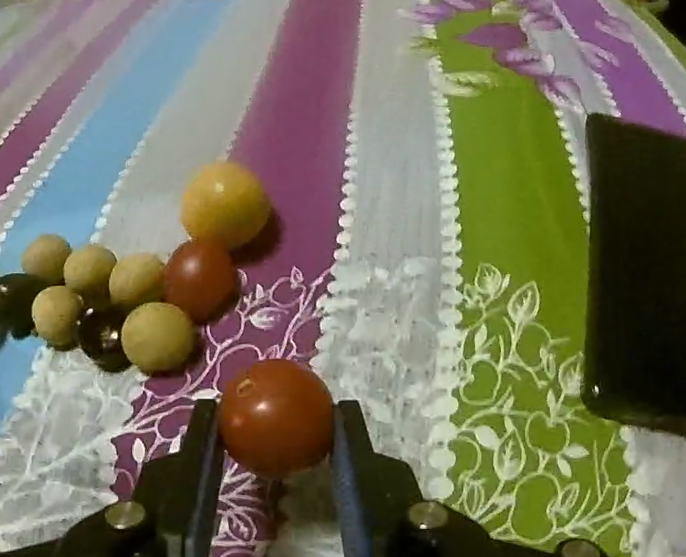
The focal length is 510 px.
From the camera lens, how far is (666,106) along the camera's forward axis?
245 millimetres

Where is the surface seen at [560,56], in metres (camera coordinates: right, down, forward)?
(0.140, -0.138, 0.279)

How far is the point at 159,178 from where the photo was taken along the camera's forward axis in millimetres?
248

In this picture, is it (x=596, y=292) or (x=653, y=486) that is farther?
(x=596, y=292)

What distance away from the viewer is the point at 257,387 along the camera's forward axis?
109 millimetres

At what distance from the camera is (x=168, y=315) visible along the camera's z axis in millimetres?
175

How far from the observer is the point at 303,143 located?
253 mm

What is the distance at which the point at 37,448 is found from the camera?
0.523 feet

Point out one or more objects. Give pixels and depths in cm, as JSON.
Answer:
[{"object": "bed", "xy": [527, 235], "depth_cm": 20.0}, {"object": "red tomato", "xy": [276, 427], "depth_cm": 10.6}]

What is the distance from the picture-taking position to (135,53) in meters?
0.361

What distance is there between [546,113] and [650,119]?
0.065 m

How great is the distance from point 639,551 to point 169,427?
162 mm

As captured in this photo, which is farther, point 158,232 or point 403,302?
point 158,232

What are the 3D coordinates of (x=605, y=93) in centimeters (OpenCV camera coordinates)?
(15.5, -10.6, 25.4)

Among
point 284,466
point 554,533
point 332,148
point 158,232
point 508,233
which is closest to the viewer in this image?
point 284,466

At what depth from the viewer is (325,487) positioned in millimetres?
146

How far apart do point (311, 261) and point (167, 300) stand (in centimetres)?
6.0

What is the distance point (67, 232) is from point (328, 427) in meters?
0.189
